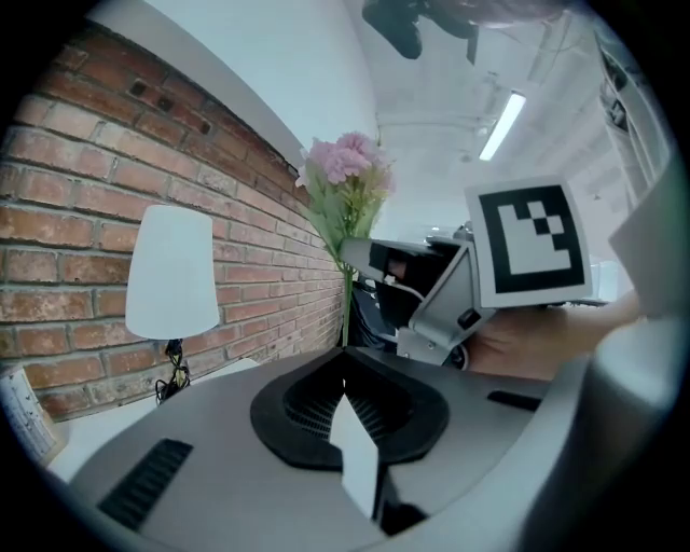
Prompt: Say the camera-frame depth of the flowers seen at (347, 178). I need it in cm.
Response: The depth is 14.7 centimetres.

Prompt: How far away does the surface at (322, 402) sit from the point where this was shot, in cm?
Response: The surface at (322, 402) sits about 8.0 centimetres away.

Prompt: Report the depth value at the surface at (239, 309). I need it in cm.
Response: It's 42.9 centimetres away.

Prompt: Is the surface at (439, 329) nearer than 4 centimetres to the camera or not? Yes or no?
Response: no

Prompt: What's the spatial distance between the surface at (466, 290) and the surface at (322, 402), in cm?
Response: Estimated: 9.9 centimetres.

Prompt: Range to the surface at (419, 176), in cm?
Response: About 281.7 centimetres from the camera.

